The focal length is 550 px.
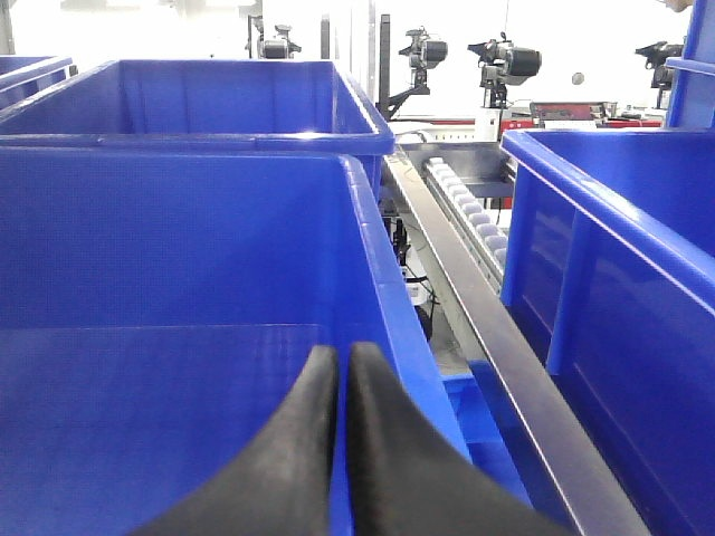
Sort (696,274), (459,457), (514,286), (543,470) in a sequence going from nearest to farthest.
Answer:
(459,457) < (696,274) < (543,470) < (514,286)

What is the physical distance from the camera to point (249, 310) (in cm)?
47.3

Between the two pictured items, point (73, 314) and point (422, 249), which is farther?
point (422, 249)

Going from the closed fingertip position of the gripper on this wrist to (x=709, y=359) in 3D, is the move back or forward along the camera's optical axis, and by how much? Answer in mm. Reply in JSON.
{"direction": "forward", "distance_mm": 147}

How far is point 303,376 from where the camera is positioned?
0.10 metres

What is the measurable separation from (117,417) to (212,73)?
0.60 metres

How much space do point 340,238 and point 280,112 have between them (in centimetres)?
51.3

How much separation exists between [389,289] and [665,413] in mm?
177

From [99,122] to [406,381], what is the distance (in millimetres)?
666

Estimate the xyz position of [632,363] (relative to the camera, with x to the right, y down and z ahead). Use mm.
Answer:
(172, 71, 331)

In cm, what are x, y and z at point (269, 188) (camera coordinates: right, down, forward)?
(-5.9, -4.4, 43.5)

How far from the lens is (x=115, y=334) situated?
46.3 centimetres

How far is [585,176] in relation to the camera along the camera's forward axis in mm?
378

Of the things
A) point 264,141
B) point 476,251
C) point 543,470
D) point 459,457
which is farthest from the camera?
point 476,251

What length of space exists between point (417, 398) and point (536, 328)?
32.0 cm

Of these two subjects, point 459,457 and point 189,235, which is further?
point 189,235

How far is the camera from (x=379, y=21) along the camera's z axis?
1599 millimetres

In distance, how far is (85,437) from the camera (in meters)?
0.36

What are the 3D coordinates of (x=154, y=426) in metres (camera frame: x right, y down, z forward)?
(-0.128, 0.123, 0.374)

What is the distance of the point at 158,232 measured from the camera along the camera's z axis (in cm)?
44.0

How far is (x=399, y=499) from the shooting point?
0.209 ft

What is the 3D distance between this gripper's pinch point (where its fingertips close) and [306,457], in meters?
0.05

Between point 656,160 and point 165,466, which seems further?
point 656,160

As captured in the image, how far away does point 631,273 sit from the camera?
32.4 cm

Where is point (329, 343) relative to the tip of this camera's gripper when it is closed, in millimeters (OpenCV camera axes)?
(-13, 51, 330)

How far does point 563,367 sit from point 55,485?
0.35 metres

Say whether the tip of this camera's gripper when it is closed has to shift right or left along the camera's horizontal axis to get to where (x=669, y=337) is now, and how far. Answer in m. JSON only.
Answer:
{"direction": "right", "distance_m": 0.173}
